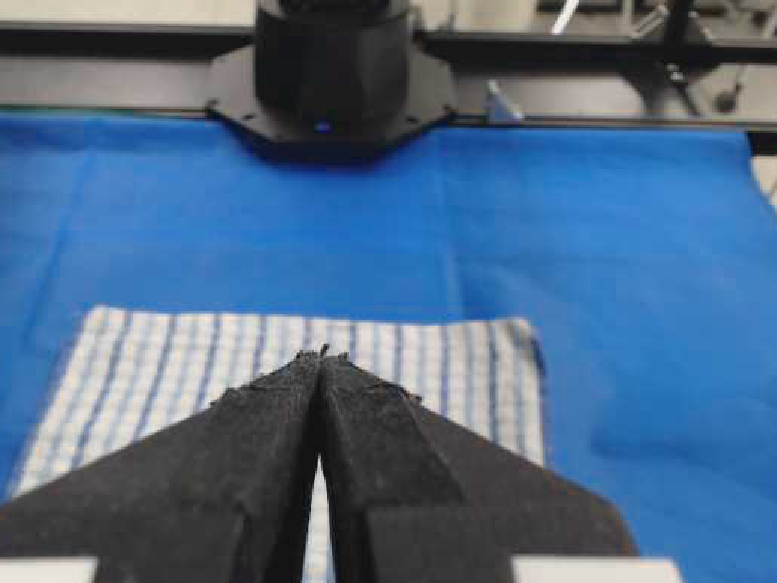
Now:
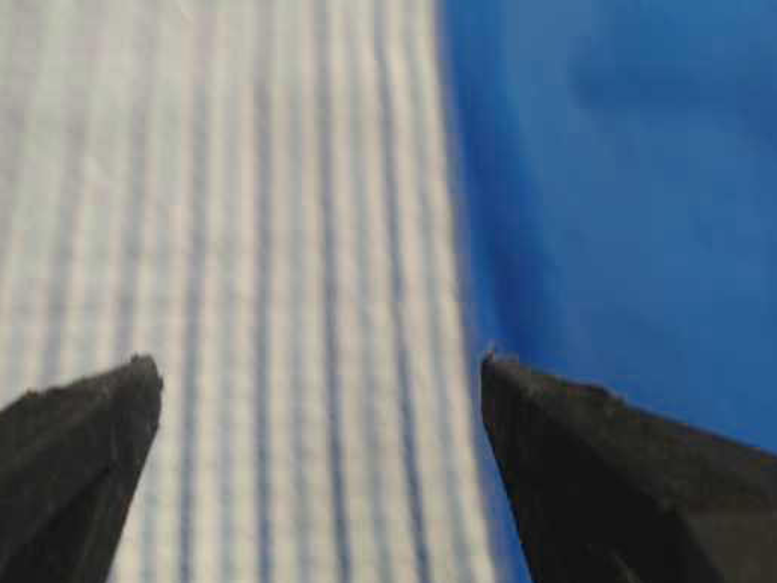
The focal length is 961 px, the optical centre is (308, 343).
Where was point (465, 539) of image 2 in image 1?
out of view
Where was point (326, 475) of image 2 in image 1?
out of view
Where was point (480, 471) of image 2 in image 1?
out of view
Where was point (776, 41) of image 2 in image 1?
out of view
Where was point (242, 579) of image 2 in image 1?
out of view
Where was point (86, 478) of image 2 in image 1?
on the gripper
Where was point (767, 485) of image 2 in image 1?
on the gripper
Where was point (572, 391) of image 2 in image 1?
on the gripper
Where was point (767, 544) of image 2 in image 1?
on the gripper
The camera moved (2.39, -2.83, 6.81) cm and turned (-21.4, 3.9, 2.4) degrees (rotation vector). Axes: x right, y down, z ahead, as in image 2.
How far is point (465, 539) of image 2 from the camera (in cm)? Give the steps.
Same point in image 1: out of view, so can't triangulate
Depth ≈ 31.3 cm
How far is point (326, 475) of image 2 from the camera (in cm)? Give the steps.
Same point in image 1: out of view, so can't triangulate
Depth ≈ 32.6 cm
